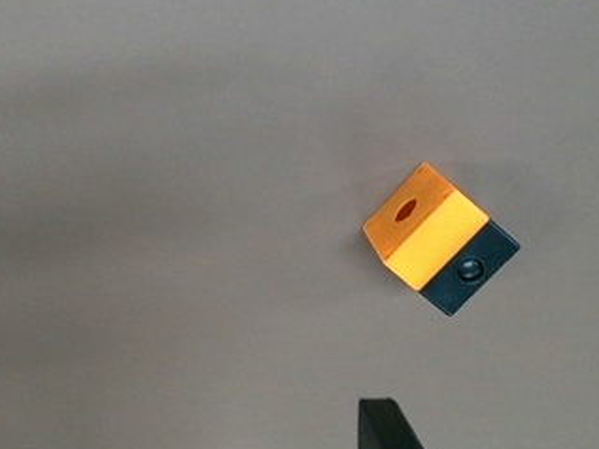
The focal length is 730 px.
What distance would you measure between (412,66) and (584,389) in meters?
0.320

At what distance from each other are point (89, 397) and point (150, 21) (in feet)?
1.049

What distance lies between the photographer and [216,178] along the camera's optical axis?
56.7 cm

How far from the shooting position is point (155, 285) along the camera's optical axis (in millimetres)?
591

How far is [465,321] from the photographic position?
2.090 ft

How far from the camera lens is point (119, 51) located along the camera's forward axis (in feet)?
1.721

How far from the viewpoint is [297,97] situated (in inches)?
21.81

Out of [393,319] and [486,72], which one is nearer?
[486,72]

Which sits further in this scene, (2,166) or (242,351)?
(242,351)

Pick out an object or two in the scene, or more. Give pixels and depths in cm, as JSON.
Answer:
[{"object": "orange block", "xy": [439, 240], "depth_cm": 52.5}]

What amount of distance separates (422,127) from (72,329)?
1.063ft

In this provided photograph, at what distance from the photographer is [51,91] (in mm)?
527

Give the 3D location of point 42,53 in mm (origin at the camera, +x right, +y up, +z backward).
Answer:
(-191, 127, -517)

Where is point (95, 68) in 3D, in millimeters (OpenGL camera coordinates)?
(-152, 116, -526)

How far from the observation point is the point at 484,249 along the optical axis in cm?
53.2

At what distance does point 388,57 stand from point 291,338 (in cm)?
24.1

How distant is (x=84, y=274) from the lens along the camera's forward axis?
0.580 meters
